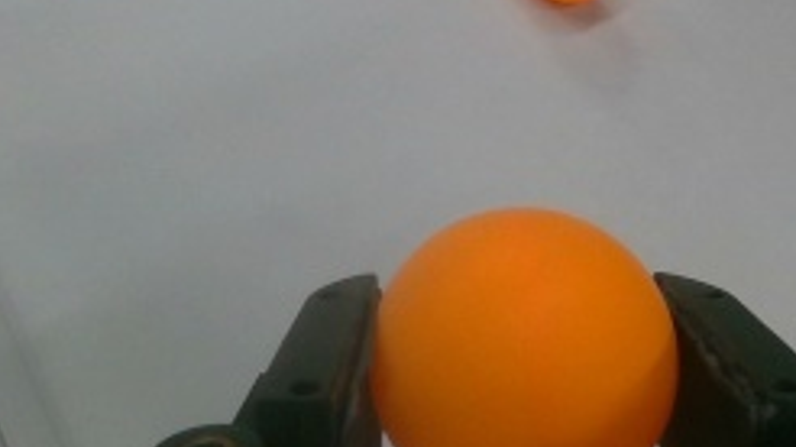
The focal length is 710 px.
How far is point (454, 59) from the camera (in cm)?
26.1
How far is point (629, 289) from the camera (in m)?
0.079
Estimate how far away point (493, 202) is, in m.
0.235
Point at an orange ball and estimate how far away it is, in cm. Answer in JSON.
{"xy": [525, 364], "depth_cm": 7.2}
